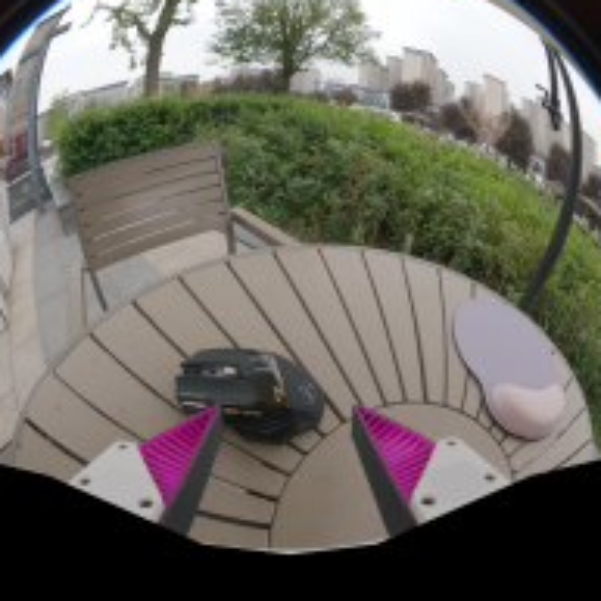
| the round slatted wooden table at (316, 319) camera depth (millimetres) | 314 |
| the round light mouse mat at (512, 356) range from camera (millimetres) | 290 |
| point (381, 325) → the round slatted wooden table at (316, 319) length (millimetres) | 80 |
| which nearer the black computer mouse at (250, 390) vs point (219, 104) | black computer mouse at (250, 390) |
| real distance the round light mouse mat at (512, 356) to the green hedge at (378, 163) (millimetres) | 1612 |
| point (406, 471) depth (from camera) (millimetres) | 82 |
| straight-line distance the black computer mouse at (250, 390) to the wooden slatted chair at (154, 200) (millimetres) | 702 |
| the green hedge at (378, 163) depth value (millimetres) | 1563 |
